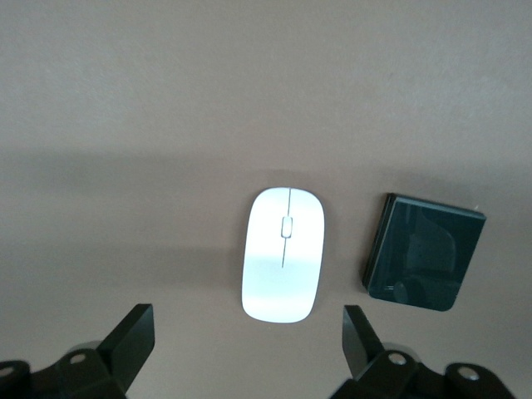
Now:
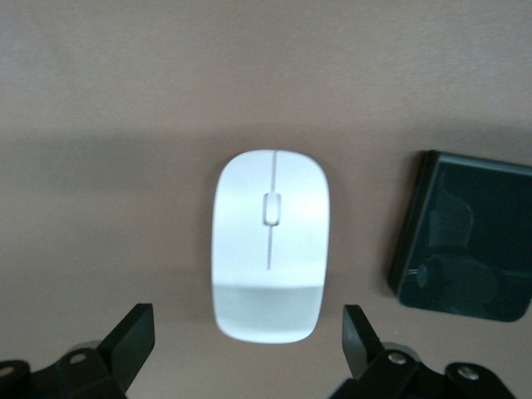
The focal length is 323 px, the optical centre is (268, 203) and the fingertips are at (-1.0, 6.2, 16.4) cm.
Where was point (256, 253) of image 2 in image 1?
[274, 255]
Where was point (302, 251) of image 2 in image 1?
[305, 257]
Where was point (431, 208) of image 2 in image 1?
[391, 232]
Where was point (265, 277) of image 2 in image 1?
[279, 272]
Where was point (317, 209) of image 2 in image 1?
[317, 229]
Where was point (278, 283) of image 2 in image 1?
[288, 278]
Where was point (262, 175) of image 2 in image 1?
[281, 204]
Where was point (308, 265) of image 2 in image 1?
[309, 267]
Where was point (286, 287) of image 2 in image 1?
[293, 280]
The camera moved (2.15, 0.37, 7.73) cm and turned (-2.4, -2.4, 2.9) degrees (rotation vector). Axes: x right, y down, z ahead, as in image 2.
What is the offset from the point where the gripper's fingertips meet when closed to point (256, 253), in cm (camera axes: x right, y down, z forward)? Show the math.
In image 1: (274, 255)
Lens distortion: small
With the camera's turn undone = (274, 255) rotated by (2.4, 2.4, -2.9) degrees = (290, 241)
Parallax in x = 290 - 256 = 34 px
Pixels from centre = 290 - 268 = 22 px
Depth = (focal length * move right - pixels from centre * move ahead) / parallax = (323 * 2.15 - 22 * 7.73) / 34 = (694.45 - 170.06) / 34 = 524.39 / 34 = 15.4 cm
Right of the camera = (x - centre x) * depth / focal length = (256 - 268) * 15.4 / 323 = -0.6 cm
Down from the camera = (y - centre y) * depth / focal length = (253 - 203) * 15.4 / 323 = 2.4 cm
Offset = (right, down, depth) - fingertips = (-0.6, 2.4, 15.4) - (-1.0, 6.2, 16.4) = (0.4, -3.8, -1.0) cm
Between the fingers? no
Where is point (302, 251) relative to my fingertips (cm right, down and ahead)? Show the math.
In image 1: (305, 257)
Lens distortion: small
With the camera's turn undone = (305, 257) rotated by (2.4, 2.4, -2.9) degrees = (321, 241)
Parallax in x = 321 - 302 = 19 px
Pixels from centre = 321 - 268 = 53 px
Depth = (focal length * move right - pixels from centre * move ahead) / parallax = (323 * 2.15 - 53 * 7.73) / 19 = (694.45 - 409.69) / 19 = 284.76 / 19 = 15.0 cm
Right of the camera = (x - centre x) * depth / focal length = (302 - 268) * 15.0 / 323 = 1.6 cm
Down from the camera = (y - centre y) * depth / focal length = (251 - 203) * 15.0 / 323 = 2.2 cm
Offset = (right, down, depth) - fingertips = (1.6, 2.2, 15.0) - (-1.0, 6.2, 16.4) = (2.6, -4.0, -1.4) cm
Between the fingers? no
